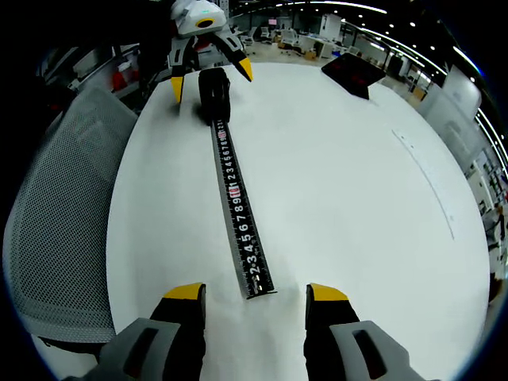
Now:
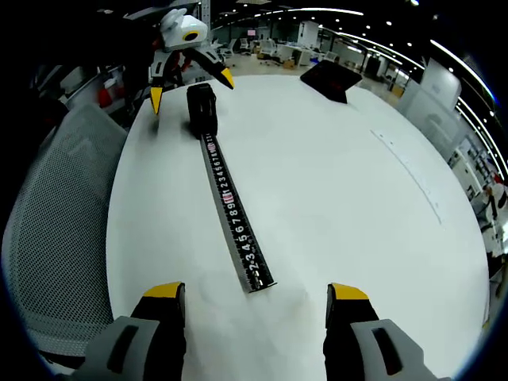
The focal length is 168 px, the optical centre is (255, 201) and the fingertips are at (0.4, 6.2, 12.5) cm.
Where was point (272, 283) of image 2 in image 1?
[272, 291]
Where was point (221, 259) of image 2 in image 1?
[221, 259]
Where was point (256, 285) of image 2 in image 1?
[255, 290]
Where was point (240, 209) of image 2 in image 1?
[247, 205]
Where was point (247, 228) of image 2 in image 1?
[251, 227]
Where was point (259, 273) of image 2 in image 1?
[259, 278]
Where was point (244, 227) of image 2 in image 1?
[249, 226]
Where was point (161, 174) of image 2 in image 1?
[168, 161]
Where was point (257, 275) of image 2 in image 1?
[257, 280]
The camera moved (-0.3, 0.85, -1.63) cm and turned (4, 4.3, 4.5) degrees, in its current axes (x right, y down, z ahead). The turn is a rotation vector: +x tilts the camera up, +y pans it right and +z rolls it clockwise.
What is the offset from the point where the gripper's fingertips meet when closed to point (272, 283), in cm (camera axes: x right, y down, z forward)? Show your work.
Match in image 1: (272, 291)
Lens distortion: significant, but it mostly cancels in the depth
Without the rotation = (272, 291) rotated by (-4, -4.3, -4.5) degrees = (267, 305)
Shift in y = 305 - 283 = 22 px
Pixels from centre = 305 - 201 = 104 px
Depth = (focal length * move down - pixels from centre * move ahead) / shift = (168 * 0.85 - 104 * (-1.63)) / 22 = (142.8 - (-169.52)) / 22 = 312.32 / 22 = 14.2 cm
Right of the camera ~ 1.6 cm
Down from the camera ~ 7.6 cm
From the fingertips = (right, down, depth) - fingertips = (1.6, 7.6, 14.2) - (0.4, 6.2, 12.5) = (1.2, 1.4, 1.7) cm
Between the fingers? no
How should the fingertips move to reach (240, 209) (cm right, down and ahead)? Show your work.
Match in image 1: (247, 205)
Lens distortion: small
Without the rotation = (247, 205) rotated by (-4, -4.3, -4.5) degrees = (235, 218)
Shift in y = 218 - 209 = 9 px, too small to triangulate
Depth by eye ~ 18.0 cm
Right of the camera = (x - centre x) * depth / focal length = (240 - 255) * 18.0 / 168 = -1.6 cm
Down from the camera = (y - centre y) * depth / focal length = (209 - 201) * 18.0 / 168 = 0.9 cm
From the fingertips = (right, down, depth) - fingertips = (-1.6, 0.9, 18.0) - (0.4, 6.2, 12.5) = (-2.0, -5.3, 5.5) cm
Between the fingers? no
